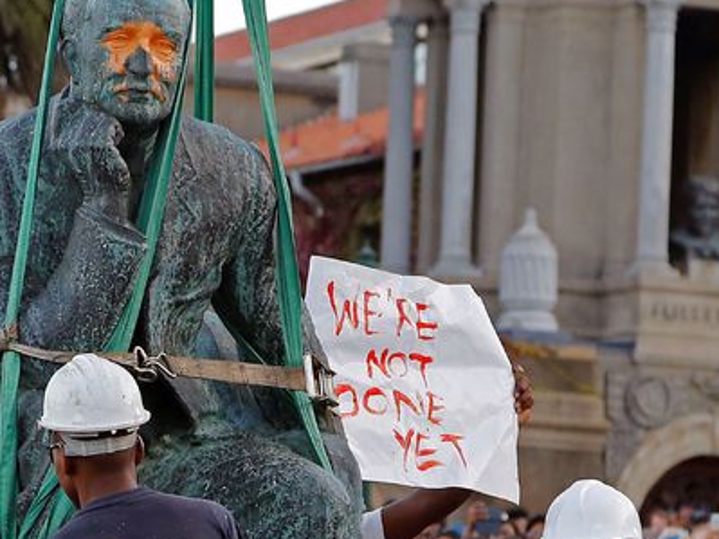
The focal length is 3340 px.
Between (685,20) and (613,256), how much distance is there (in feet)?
13.1

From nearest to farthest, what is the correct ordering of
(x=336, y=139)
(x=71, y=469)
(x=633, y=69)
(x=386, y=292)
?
(x=71, y=469)
(x=386, y=292)
(x=633, y=69)
(x=336, y=139)

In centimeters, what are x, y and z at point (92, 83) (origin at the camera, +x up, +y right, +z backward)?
(42, -60, -749)

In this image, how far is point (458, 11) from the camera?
45790 millimetres

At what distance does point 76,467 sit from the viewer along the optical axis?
672 cm

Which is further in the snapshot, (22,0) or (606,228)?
(606,228)

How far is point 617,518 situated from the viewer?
799cm

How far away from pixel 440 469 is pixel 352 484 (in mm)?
1738

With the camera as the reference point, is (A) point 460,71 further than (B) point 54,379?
Yes

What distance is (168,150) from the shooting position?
7508 millimetres

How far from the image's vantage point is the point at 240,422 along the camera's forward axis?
7748mm

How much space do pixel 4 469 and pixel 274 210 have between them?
3.16 feet

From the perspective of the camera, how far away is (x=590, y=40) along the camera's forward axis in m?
45.8

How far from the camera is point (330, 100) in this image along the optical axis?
6790 cm

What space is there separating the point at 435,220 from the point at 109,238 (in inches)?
1616

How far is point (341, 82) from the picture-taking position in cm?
6344

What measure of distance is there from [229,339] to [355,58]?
5422 cm

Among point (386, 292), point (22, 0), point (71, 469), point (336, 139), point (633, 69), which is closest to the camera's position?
point (71, 469)

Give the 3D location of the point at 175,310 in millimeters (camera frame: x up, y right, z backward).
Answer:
(-95, -420, -7635)

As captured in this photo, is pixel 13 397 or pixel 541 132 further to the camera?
pixel 541 132

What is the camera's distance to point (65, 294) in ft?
24.6

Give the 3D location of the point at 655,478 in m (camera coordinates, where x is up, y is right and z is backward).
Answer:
(-2.59, 3.66, -41.47)

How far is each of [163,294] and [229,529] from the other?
0.97m
